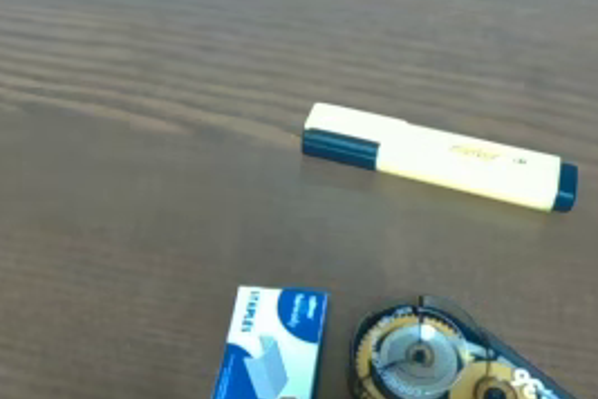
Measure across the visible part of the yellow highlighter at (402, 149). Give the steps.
Physical size ~ 11.7 cm
Opposite edges: (303, 126), (575, 189)
Apparent size = sqrt((575 - 303)**2 + (189 - 126)**2) = 279 px
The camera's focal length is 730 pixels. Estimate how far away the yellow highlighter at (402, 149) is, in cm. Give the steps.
Distance = focal length * physical size / apparent size = 730 * 11.7 / 279 = 30.6 cm
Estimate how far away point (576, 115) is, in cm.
34.8
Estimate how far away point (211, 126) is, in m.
0.33
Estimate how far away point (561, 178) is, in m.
0.30
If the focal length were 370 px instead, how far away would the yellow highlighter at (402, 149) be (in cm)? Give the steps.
Distance = focal length * physical size / apparent size = 370 * 11.7 / 279 = 15.5 cm
